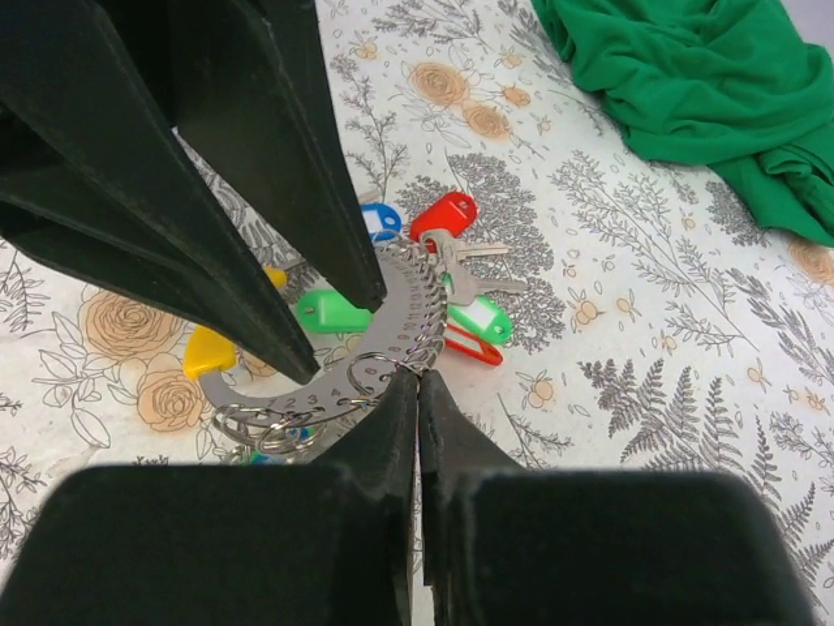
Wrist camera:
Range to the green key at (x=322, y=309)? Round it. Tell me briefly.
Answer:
It's roughly 23 centimeters from the lens.
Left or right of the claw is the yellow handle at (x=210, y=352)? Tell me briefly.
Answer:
Looks like left.
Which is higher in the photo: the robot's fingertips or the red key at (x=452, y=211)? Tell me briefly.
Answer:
The red key at (x=452, y=211) is higher in the photo.
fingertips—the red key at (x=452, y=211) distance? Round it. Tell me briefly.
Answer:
That's about 16 centimeters.
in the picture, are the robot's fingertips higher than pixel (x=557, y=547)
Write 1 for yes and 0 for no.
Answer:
1.
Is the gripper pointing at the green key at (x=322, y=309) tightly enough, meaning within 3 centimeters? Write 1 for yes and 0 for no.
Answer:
0
